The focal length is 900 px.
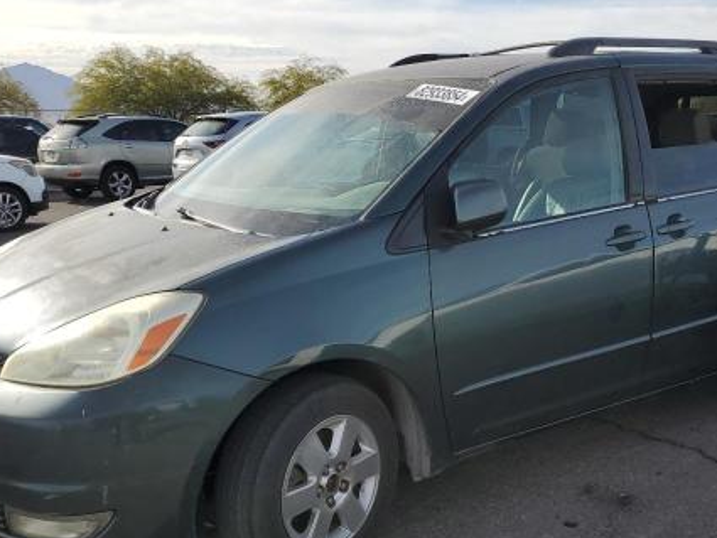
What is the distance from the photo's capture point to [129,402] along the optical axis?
2.60 m

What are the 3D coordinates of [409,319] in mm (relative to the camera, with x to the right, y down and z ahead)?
(173, 173, 3074)

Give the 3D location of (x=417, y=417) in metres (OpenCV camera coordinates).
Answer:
(0.21, 0.53, 3.19)

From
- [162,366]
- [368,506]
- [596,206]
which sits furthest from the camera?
[596,206]

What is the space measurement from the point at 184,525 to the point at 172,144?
15.1 meters

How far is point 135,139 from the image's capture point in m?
16.7

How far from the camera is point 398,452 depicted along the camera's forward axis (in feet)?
10.8

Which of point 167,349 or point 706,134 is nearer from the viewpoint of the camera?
point 167,349

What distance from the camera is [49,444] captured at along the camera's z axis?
2585 mm

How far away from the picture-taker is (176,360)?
2.66 metres

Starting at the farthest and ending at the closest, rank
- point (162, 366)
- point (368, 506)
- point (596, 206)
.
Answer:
1. point (596, 206)
2. point (368, 506)
3. point (162, 366)

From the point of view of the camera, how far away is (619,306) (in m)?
3.68

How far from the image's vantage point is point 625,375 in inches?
150

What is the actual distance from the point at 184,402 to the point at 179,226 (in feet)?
3.42

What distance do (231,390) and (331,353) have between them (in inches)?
13.9

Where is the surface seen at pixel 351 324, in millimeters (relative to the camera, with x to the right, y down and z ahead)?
(-21, 181, 2935)

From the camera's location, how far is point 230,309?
9.09 ft

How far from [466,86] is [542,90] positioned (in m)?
0.32

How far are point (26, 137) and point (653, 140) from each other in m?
18.1

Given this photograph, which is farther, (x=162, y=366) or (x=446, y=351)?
(x=446, y=351)

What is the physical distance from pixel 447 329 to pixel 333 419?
54 centimetres

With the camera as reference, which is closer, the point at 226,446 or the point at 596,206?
the point at 226,446

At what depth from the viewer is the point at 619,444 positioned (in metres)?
4.22
